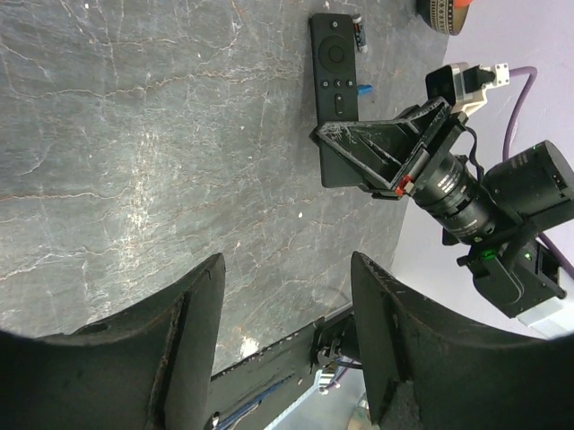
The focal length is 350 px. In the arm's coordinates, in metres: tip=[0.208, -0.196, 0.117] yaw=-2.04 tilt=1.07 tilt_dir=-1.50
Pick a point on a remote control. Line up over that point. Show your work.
Remote control: at (332, 29)
Spot straight below the gripper: (129, 210)
Error right in the picture ≈ 0.208 m
Error up in the picture ≈ 0.109 m
Picture right, in the arm's axes = (cos(yaw), sin(yaw)) = (cos(-2.04), sin(-2.04)) = (-0.452, -0.892)
Picture up, in the arm's axes = (-sin(yaw), cos(yaw)) = (0.892, -0.452)
Move = error right * picture right + error up * picture up = 0.208 * (-0.452, -0.892) + 0.109 * (0.892, -0.452) = (0.003, -0.235) m
Target = tip + move = (0.208, -0.196) + (0.003, -0.235) = (0.211, -0.431) m
Distance to move = sqrt(0.003^2 + (-0.235)^2) = 0.235 m
Lined up already (within 0.02 m)? 0.235 >= 0.02, so no
